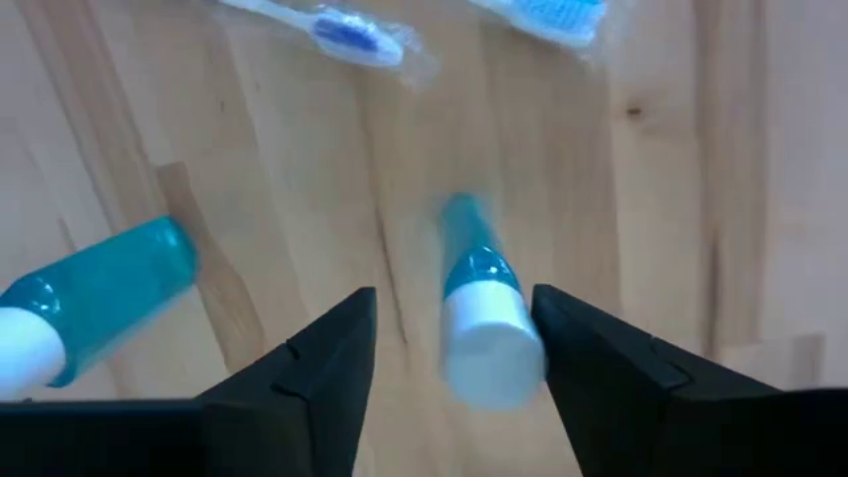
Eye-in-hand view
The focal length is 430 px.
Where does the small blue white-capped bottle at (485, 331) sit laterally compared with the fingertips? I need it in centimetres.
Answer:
right by 0.3
